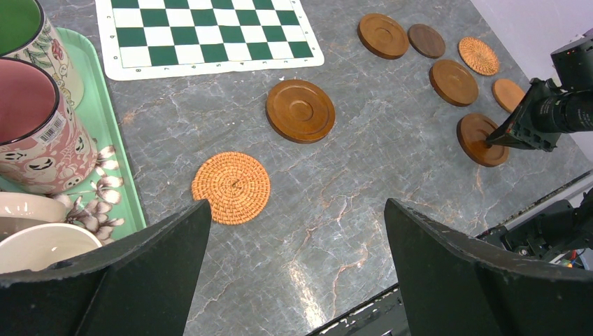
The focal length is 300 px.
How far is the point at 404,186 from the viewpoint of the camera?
1.565 feet

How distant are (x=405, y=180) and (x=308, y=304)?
0.798ft

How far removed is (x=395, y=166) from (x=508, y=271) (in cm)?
43.6

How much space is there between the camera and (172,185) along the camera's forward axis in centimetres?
37.3

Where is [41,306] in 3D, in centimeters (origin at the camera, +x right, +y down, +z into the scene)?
(-4.5, 2.4, 5.2)

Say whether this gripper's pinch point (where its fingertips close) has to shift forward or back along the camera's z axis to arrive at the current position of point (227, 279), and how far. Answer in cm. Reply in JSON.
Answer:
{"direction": "forward", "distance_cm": 20.2}

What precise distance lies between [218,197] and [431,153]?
1.186 feet

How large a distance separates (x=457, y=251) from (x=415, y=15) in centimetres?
72.2

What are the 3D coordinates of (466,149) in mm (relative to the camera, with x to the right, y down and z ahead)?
(298, -36, 542)

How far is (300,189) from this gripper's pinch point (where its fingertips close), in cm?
27.3

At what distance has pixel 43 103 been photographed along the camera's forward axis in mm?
286

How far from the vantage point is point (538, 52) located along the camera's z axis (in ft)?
2.331

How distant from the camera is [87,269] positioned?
0.218 feet

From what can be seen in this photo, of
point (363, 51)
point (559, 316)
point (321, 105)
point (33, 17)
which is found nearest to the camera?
point (559, 316)

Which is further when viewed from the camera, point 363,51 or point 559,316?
point 363,51

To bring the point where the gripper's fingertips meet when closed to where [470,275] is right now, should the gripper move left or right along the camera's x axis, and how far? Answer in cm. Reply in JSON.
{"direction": "right", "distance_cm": 4.4}

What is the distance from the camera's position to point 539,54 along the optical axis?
0.709 metres

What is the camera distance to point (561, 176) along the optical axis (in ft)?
1.976

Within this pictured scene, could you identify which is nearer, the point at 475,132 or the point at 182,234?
the point at 182,234

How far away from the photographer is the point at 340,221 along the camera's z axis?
1.382 ft

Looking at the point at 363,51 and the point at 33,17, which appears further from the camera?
the point at 363,51

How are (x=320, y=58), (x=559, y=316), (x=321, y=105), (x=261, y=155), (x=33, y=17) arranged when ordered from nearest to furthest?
(x=559, y=316) → (x=33, y=17) → (x=261, y=155) → (x=321, y=105) → (x=320, y=58)

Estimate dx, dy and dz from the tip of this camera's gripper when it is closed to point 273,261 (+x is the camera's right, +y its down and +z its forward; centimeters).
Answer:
(-3.2, 9.5, 22.5)

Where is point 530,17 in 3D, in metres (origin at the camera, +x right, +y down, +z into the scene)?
(0.537, -0.357, 0.703)

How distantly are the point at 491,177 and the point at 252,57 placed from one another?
46.7cm

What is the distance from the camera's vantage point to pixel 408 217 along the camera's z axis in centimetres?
11.7

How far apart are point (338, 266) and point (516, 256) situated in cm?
33.2
